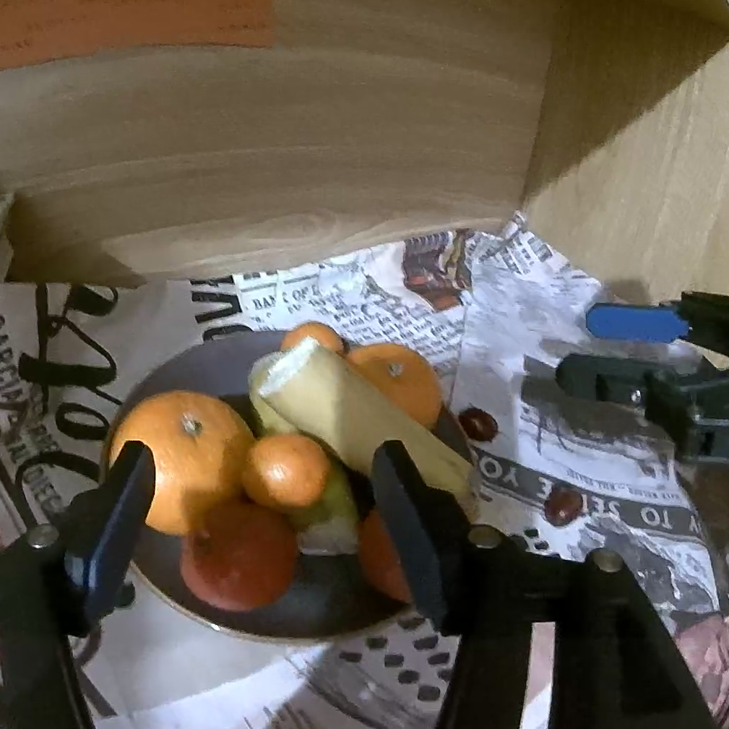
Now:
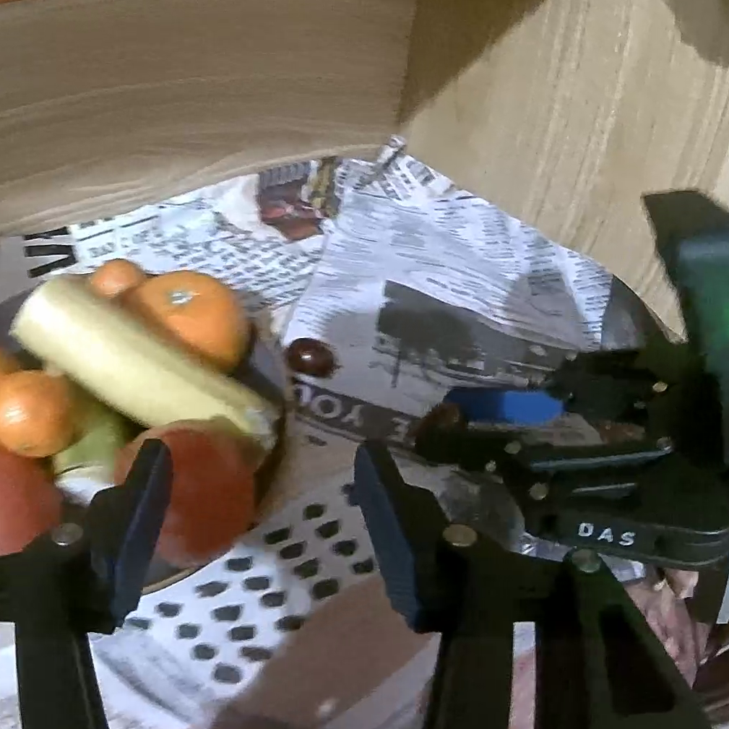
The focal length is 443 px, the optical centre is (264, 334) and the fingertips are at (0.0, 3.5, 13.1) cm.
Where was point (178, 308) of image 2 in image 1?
[396, 379]
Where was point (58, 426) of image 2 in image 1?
[318, 486]
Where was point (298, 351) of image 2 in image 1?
[469, 419]
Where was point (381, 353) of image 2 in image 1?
[527, 422]
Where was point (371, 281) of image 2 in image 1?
[511, 354]
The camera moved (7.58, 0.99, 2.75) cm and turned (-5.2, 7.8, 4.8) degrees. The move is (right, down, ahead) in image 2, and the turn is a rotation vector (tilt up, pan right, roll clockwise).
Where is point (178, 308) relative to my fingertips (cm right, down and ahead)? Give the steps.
Match in image 1: (396, 379)
Lens distortion: small
Corrected for the turn = (396, 379) rotated by (5.2, -7.8, -4.8) degrees = (334, 330)
Parallax in x = 334 - 178 = 156 px
Pixels from centre = 334 - 264 = 70 px
Depth = (focal length * move right - pixels from centre * move ahead) / parallax = (443 * 7.58 - 70 * 2.75) / 156 = (3357.94 - 192.5) / 156 = 3165.44 / 156 = 20.3 cm
Right of the camera = (x - centre x) * depth / focal length = (178 - 264) * 20.3 / 443 = -3.9 cm
Down from the camera = (y - centre y) * depth / focal length = (308 - 334) * 20.3 / 443 = -1.2 cm
From the fingertips = (right, down, depth) - fingertips = (-3.9, -1.2, 20.3) - (0.0, 3.5, 13.1) = (-3.9, -4.7, 7.2) cm
Between the fingers? no
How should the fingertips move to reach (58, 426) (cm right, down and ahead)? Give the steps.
Match in image 1: (318, 486)
Lens distortion: too large to triangulate
Depth by eye ~ 14.4 cm
Right of the camera ~ -7.4 cm
Down from the camera ~ 3.3 cm
From the fingertips = (right, down, depth) - fingertips = (-7.4, 3.3, 14.4) - (0.0, 3.5, 13.1) = (-7.4, -0.2, 1.3) cm
Between the fingers? no
